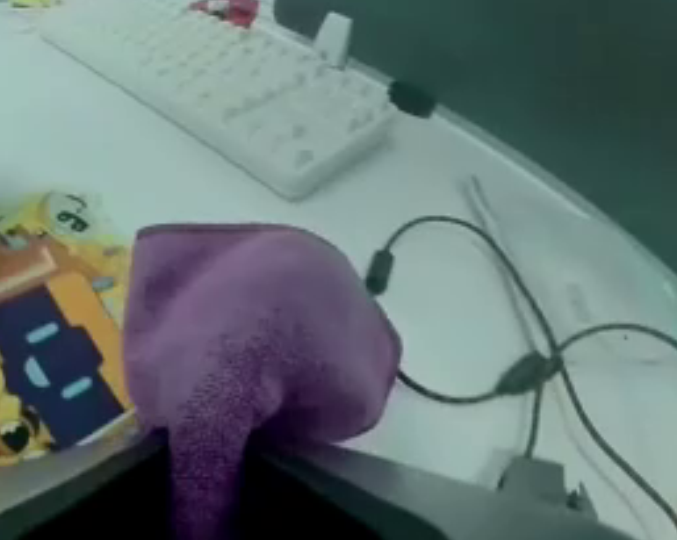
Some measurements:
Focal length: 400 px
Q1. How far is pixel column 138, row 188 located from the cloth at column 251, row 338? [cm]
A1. 14.8 centimeters

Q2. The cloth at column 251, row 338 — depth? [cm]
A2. 10.9 centimeters

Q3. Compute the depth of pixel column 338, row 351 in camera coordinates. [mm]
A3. 125 millimeters

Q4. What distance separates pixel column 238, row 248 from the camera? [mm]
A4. 134 millimeters

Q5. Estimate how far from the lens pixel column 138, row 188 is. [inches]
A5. 8.1 inches

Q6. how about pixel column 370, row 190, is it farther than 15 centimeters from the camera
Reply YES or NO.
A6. YES

